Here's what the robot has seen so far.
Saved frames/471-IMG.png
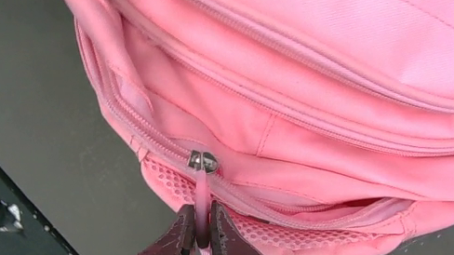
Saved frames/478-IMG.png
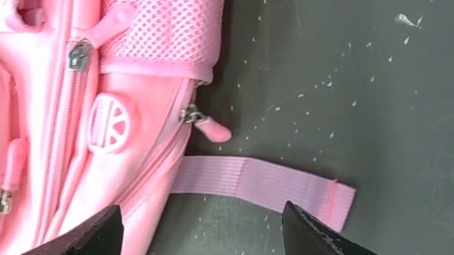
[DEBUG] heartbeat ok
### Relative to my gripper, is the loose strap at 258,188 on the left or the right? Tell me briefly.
Looks like right.

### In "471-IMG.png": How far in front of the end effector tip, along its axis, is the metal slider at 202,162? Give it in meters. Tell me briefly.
0.022 metres in the pointing direction.

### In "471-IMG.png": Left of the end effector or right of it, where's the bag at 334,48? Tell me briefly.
Right, judging by the image.

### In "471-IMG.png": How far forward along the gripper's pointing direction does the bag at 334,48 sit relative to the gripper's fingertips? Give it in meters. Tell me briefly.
About 0.056 metres, forward only.

